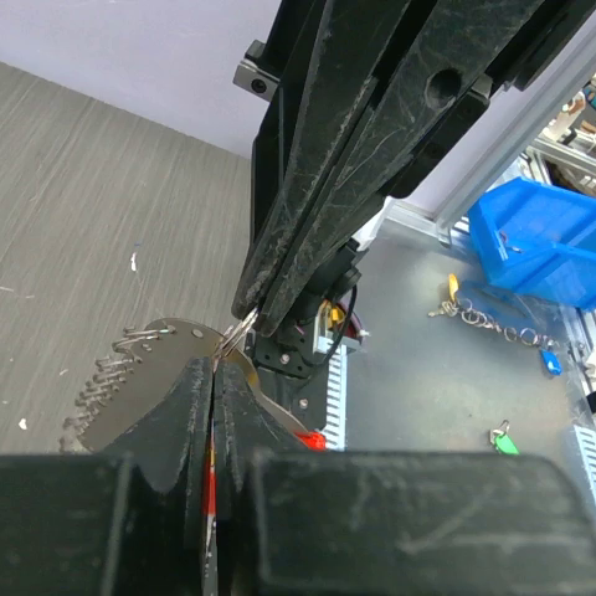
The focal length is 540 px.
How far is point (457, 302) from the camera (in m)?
0.782
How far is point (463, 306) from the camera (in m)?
0.782
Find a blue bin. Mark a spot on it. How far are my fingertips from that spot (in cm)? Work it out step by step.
Where the fingertips would meet: pixel (209, 365), depth ≈ 14.9 cm
Blue bin: pixel (564, 253), depth ≈ 76.1 cm
Ahead = object depth − fingertip depth = 76.1 − 14.9 = 61.2 cm
Right of the fingertips ≈ 49.8 cm
Down from the fingertips ≈ -8.6 cm
Total distance = √(ahead² + right² + down²) = √(61.2² + 49.8² + (-8.6)²) = 79.4 cm
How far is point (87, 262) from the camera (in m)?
0.620
